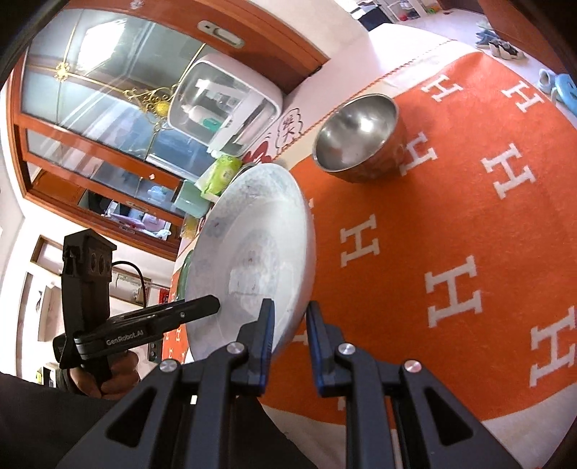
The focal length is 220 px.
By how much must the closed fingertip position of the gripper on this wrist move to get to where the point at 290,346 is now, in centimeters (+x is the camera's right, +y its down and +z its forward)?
(0.0, 7.8, 11.0)

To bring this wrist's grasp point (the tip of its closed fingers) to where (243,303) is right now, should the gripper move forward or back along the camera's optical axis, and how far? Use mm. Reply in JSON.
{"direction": "forward", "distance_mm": 37}

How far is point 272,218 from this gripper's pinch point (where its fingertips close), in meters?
0.069

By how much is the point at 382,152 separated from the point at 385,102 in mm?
66

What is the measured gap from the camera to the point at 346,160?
0.769 feet

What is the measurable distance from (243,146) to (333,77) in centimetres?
34.6

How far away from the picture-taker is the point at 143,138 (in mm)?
697

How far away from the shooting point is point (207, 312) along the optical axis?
0.188 meters

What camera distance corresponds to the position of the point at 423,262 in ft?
0.522

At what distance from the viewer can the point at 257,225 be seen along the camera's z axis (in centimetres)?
17.7

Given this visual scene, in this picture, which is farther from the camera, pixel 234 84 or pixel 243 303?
pixel 234 84

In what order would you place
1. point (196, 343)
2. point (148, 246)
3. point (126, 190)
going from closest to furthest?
point (196, 343) < point (126, 190) < point (148, 246)

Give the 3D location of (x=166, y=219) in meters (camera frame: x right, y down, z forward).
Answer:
(-0.770, -0.178, 1.213)

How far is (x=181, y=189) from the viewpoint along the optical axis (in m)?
0.653

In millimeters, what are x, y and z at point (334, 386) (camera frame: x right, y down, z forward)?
(15, 46, 62)

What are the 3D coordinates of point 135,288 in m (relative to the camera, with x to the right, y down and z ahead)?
(-1.432, 0.367, 1.653)

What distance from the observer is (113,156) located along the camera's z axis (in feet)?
2.301

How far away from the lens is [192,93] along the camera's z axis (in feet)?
1.561

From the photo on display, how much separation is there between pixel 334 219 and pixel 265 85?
1.609ft

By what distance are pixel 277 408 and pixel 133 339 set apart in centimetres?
18.8

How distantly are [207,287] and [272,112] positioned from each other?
523 millimetres

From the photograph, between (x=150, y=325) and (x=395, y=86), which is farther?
(x=395, y=86)

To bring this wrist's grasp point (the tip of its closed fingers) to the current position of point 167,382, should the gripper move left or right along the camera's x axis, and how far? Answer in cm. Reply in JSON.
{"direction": "left", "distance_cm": 4.2}

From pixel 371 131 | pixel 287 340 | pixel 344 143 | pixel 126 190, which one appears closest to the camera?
pixel 287 340

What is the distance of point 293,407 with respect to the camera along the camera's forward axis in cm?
20.2

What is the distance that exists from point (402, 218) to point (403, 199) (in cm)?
2.1

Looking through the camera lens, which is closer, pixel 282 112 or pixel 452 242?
pixel 452 242
